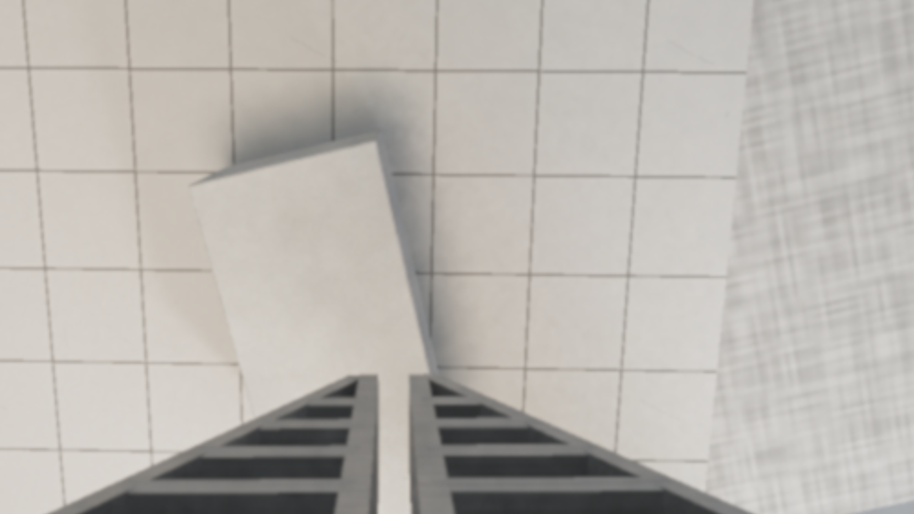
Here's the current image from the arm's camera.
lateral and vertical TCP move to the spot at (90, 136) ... 6 inches to the left, then 0 inches up
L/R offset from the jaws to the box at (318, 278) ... 1 inch to the left
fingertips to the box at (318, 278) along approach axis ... 10 inches
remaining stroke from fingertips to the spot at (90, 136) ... 13 inches
